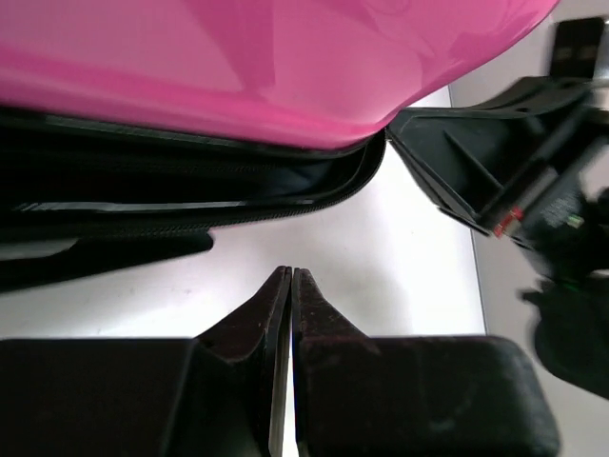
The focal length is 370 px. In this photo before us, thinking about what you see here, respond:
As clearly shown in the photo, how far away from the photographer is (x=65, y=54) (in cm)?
6.3

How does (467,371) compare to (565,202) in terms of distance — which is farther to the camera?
(565,202)

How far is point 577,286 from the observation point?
0.245 meters

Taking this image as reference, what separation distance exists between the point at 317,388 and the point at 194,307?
8.73 inches

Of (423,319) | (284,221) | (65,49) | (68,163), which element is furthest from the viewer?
(423,319)

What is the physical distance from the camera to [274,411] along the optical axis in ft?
0.244

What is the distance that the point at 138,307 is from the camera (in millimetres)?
213

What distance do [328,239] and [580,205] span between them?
187 mm

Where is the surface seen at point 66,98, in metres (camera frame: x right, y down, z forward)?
(-0.046, -0.026, 0.070)

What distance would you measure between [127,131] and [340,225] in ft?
0.899

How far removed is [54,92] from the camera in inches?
2.68

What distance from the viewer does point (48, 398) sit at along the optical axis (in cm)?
3.1

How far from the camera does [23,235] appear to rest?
3.35 inches

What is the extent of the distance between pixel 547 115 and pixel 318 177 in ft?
0.500

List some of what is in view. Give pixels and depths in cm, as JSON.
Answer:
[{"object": "pink shell", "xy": [238, 57], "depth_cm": 7.8}]

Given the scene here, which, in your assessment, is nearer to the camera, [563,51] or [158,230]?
[158,230]

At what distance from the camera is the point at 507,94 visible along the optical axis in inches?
9.11

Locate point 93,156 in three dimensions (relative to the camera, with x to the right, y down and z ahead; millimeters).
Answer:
(-53, -19, 92)
